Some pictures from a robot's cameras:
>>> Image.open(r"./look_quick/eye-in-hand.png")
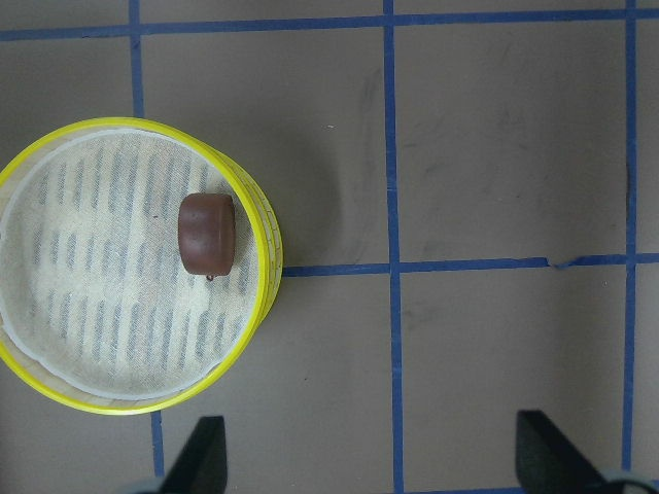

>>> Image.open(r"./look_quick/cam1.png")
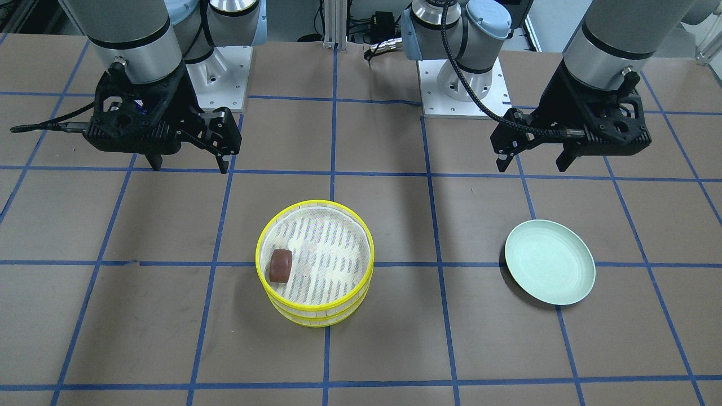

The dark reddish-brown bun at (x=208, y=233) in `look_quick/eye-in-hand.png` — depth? Around 0.35 meters
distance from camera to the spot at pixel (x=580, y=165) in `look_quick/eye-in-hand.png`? Around 0.47 meters
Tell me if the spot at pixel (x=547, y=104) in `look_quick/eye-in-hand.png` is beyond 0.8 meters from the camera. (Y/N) N
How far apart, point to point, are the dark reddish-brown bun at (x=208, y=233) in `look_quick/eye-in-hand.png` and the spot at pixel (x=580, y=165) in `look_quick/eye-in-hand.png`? Around 0.36 meters
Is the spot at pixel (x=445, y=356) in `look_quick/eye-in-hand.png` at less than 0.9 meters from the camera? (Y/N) Y
